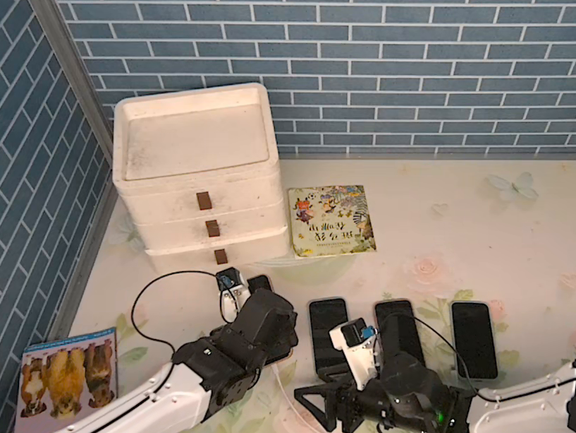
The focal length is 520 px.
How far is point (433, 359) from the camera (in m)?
0.92
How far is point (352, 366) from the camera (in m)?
0.73
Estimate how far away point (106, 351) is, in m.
0.92
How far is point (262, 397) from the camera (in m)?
0.88
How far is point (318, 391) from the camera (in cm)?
73.0
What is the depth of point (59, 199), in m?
1.03
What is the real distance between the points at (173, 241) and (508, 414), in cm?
65.0
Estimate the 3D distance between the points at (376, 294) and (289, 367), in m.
0.21
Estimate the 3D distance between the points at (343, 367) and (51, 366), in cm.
51.3
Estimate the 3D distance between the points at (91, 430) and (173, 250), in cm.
51.3
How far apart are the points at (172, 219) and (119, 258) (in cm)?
23.4
